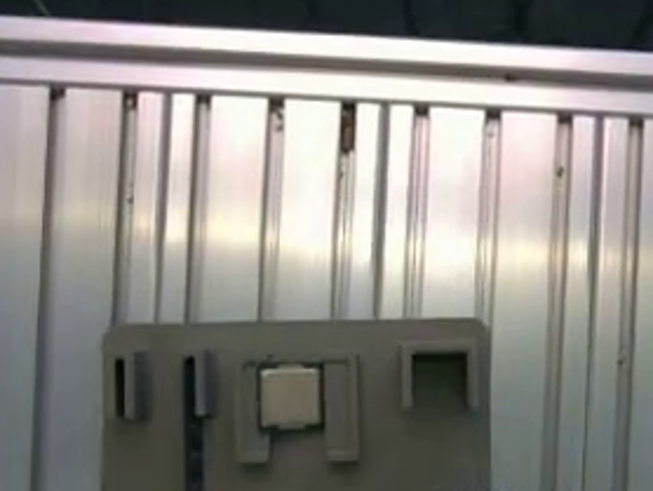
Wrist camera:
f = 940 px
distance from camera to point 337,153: 52.8 centimetres.
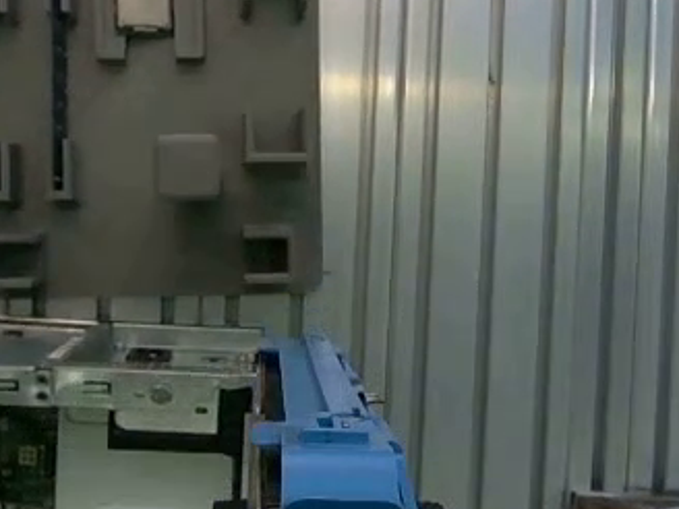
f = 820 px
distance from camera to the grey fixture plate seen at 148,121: 49.2 centimetres.
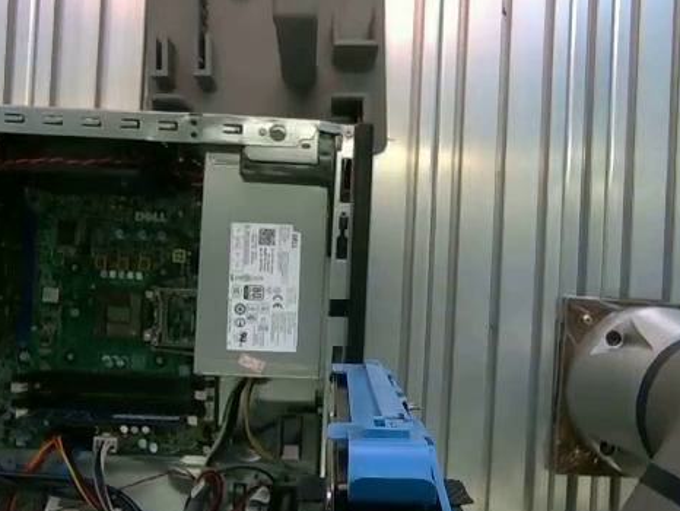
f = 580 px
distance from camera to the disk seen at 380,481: 11.7 centimetres.
